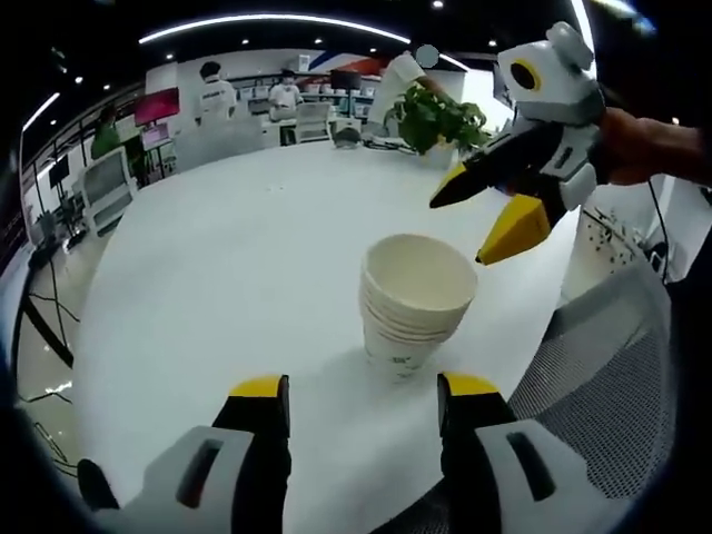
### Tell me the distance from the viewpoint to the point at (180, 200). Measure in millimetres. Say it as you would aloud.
four hundred ninety-eight millimetres

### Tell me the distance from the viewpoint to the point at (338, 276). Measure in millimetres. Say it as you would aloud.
three hundred three millimetres

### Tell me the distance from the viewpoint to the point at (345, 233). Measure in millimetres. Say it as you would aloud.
three hundred eighty-seven millimetres

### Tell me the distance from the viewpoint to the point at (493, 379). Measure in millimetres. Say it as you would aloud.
one hundred ninety-three millimetres

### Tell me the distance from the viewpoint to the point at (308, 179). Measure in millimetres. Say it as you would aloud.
five hundred ninety-three millimetres

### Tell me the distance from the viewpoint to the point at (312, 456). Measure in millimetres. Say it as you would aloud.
one hundred thirty-eight millimetres

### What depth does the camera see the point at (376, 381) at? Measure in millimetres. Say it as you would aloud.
one hundred ninety-seven millimetres

